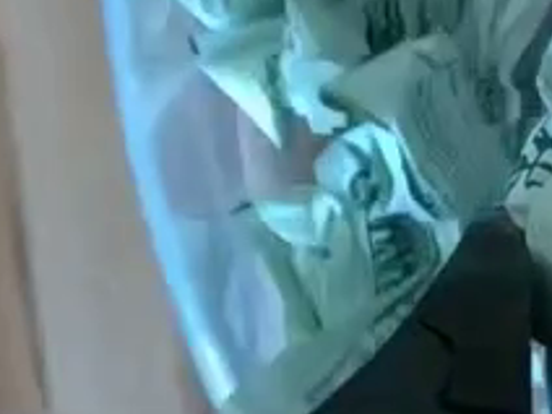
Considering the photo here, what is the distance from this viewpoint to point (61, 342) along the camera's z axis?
0.654 feet

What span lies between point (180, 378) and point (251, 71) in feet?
0.25

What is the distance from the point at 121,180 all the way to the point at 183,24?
36 millimetres

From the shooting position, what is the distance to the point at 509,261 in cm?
8.8

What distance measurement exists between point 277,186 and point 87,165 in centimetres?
3.9

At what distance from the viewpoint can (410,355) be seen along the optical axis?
70mm

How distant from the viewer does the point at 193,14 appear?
0.17 m

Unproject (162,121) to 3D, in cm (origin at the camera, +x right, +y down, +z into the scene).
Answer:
(-2.3, -1.8, 18.5)

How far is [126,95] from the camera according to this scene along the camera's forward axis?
184 mm

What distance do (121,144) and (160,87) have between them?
0.048 feet

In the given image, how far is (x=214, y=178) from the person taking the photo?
0.19m

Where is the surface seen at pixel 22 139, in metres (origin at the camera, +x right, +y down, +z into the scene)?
(-0.051, -0.015, 0.188)

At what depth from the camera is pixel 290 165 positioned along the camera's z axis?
183 mm

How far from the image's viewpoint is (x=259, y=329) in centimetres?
19.5

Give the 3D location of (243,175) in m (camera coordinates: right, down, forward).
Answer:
(-0.006, -0.007, 0.188)

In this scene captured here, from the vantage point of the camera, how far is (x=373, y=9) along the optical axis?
0.15m
